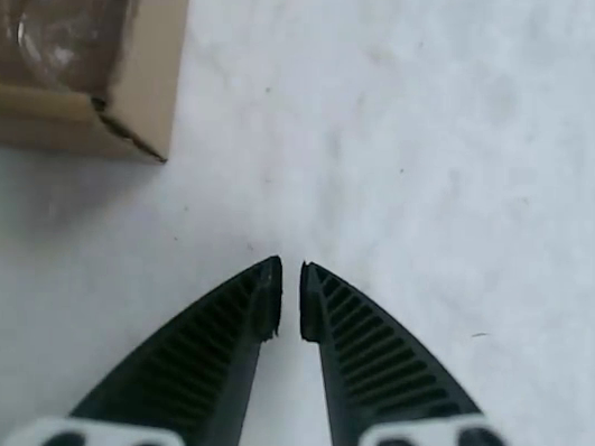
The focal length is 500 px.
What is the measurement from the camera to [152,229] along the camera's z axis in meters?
0.152

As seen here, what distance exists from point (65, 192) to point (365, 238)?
91mm

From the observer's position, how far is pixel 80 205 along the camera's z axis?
0.153m

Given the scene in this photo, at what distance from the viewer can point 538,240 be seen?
0.153 m

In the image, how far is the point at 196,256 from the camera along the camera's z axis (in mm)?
152

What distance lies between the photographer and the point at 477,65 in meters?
0.156

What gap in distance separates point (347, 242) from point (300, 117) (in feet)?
0.135

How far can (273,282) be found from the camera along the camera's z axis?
0.131 metres

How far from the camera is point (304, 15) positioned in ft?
0.514

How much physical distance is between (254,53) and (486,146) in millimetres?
77

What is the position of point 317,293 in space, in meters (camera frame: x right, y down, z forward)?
(0.005, 0.017, 0.125)

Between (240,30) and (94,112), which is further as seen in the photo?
(240,30)

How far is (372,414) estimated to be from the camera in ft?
0.281

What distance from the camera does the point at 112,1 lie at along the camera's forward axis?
5.84 inches

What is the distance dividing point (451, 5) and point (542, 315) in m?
0.100

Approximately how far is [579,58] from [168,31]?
12.3 centimetres

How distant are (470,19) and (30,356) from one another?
167mm

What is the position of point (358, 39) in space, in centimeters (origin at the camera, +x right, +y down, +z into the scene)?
(1.9, -5.7, 15.7)

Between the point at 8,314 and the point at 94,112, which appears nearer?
the point at 94,112

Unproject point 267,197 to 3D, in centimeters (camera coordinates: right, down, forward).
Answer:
(-0.9, -0.8, 15.4)

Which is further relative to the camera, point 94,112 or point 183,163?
point 183,163
